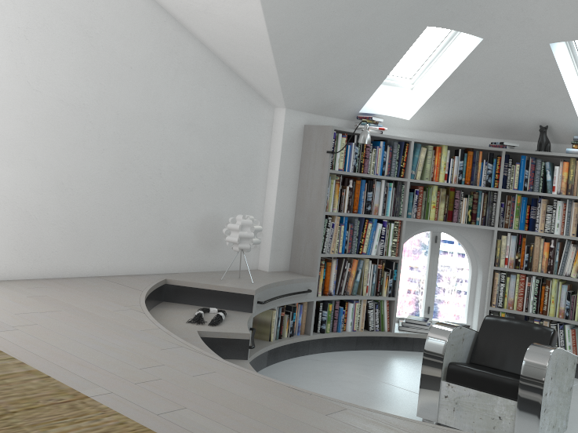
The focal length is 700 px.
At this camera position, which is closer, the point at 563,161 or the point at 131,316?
the point at 131,316

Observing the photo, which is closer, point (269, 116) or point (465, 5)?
point (465, 5)

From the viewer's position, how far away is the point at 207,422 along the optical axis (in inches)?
96.9

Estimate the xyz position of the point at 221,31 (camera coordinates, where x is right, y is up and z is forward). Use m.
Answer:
(-0.52, 1.42, 5.27)

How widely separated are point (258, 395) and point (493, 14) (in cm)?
408

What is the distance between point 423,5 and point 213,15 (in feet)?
5.39

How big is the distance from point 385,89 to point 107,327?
4032 mm

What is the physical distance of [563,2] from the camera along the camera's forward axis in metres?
5.34

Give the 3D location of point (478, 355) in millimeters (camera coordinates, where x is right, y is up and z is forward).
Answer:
(1347, -984, 4978)

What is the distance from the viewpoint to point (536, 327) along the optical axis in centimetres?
491

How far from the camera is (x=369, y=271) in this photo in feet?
21.9

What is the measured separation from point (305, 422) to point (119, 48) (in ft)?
11.2

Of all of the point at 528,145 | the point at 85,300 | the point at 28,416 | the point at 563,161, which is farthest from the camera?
the point at 528,145

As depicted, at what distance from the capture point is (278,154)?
6245mm

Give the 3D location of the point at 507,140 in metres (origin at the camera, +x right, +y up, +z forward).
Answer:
(2.23, 0.77, 7.00)

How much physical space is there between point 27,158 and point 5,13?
936mm

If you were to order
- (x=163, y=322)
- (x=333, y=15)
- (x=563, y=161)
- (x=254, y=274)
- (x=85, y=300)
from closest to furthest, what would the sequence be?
1. (x=85, y=300)
2. (x=163, y=322)
3. (x=333, y=15)
4. (x=254, y=274)
5. (x=563, y=161)

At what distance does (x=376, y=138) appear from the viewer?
6816 millimetres

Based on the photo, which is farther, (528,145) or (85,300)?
(528,145)

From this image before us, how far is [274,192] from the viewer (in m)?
6.26

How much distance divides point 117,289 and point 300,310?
2.00m

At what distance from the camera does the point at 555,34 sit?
5646 millimetres

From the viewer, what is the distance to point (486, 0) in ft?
17.9
